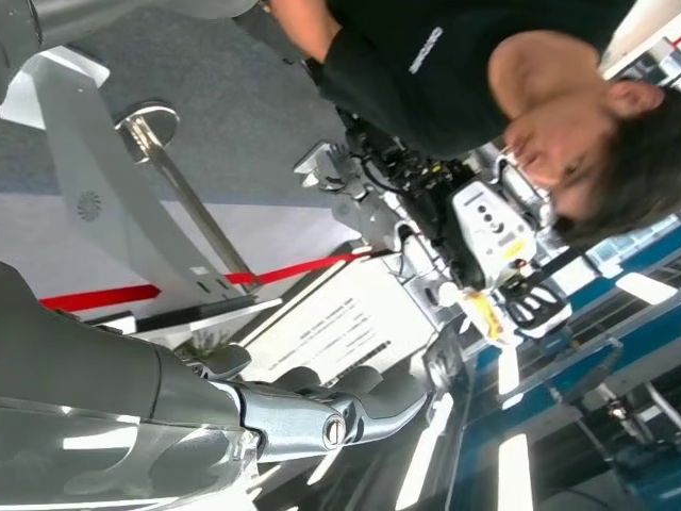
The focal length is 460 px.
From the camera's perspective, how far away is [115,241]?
127.4 cm

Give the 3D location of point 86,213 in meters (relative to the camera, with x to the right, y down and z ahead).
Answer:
(-0.757, -0.126, 1.304)

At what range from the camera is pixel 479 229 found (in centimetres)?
178.5

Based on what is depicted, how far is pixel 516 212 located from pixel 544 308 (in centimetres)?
37.6

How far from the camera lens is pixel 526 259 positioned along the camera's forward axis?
70.83 inches

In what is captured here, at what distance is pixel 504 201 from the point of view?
180.6 cm

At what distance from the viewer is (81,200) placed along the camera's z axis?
1.31m

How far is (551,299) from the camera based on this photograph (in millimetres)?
1776

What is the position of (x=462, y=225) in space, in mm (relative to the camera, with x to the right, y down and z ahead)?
(459, -115, 1793)

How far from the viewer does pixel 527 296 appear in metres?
1.81

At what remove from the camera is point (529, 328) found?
70.26 inches

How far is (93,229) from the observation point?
129.7 cm

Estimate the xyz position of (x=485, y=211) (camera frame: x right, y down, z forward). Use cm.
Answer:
(54.6, -16.7, 179.4)
